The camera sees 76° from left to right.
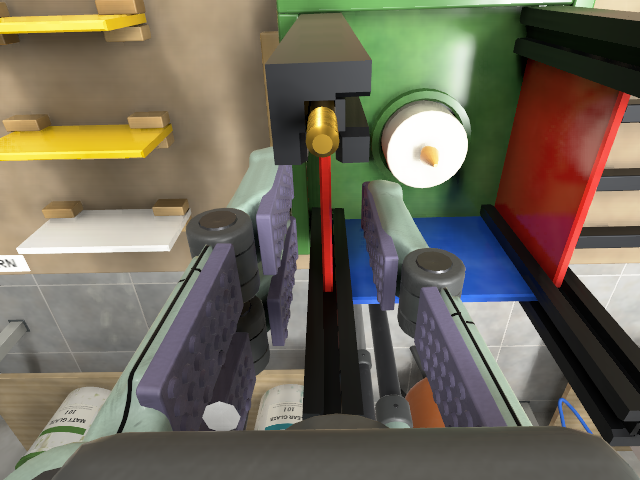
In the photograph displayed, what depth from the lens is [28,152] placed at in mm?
197

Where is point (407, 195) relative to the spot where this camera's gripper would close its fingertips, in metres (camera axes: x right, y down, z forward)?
(0.046, -0.021, 0.092)

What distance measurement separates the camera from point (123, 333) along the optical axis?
5.028 feet

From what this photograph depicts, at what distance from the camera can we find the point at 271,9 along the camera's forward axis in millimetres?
204

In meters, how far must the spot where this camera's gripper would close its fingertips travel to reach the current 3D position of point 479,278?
0.088

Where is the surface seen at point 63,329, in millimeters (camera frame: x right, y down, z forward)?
(-960, 335, 1523)

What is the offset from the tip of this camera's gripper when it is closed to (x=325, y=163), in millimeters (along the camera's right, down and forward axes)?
(-1, -23, 9)

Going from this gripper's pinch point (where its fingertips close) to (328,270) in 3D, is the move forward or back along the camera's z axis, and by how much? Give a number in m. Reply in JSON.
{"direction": "forward", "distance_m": 0.033}

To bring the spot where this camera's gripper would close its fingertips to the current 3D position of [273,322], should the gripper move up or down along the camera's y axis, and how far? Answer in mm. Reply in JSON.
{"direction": "down", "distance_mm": 26}

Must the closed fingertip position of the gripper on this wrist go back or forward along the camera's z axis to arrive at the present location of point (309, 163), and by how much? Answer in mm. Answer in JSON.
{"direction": "forward", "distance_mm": 83}

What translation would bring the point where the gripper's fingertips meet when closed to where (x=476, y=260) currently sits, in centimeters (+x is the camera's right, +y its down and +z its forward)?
(7.2, 1.3, 6.2)

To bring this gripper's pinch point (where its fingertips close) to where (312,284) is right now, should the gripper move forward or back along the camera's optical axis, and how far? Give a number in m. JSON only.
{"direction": "forward", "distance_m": 0.038}

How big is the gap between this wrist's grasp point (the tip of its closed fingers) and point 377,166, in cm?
9.5

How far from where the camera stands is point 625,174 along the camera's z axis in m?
0.239

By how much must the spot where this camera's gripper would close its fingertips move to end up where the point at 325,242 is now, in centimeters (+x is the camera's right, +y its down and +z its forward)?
(-0.1, 0.4, 2.6)

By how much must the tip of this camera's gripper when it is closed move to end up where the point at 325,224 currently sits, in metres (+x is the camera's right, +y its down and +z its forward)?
(-0.001, -0.003, 0.022)

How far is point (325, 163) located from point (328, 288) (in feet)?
0.182

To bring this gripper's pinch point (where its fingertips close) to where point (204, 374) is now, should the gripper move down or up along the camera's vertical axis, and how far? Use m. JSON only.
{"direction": "down", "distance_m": 0.026}
